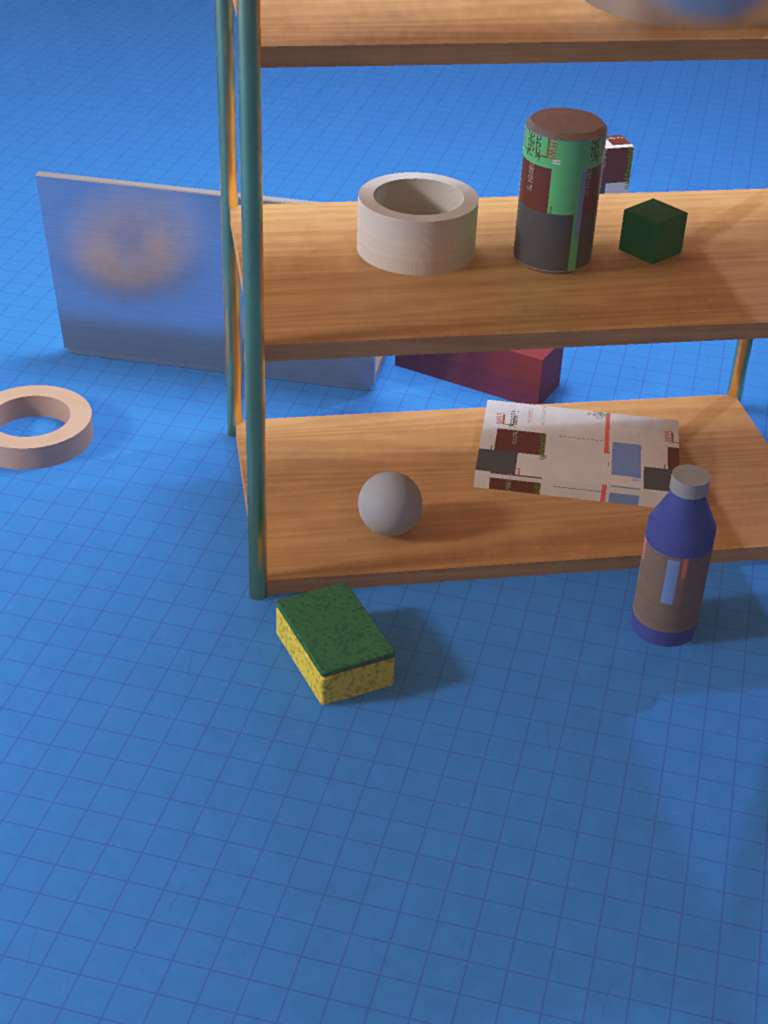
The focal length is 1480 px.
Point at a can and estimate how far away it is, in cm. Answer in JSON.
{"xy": [559, 189], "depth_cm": 118.8}
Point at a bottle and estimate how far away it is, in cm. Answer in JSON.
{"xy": [675, 561], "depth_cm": 117.1}
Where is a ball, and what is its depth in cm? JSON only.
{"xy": [390, 503], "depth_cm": 127.2}
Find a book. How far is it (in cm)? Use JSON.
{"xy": [576, 453], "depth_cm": 139.6}
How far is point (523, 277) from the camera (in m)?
1.228
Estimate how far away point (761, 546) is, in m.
1.316
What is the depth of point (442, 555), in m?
1.289
